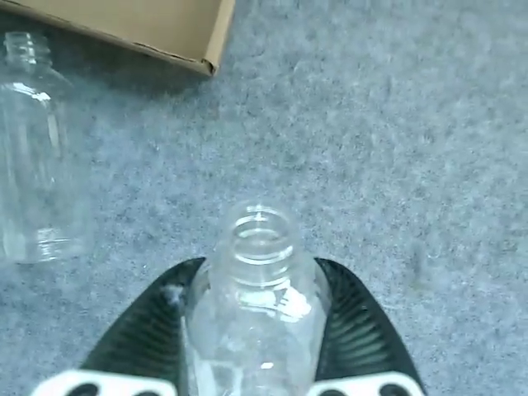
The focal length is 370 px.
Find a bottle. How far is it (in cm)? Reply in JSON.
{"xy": [44, 222], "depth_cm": 21.5}
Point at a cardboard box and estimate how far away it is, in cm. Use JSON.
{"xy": [182, 32], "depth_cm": 20.2}
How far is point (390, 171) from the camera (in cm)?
23.1
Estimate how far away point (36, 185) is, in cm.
21.1
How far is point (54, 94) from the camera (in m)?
0.203
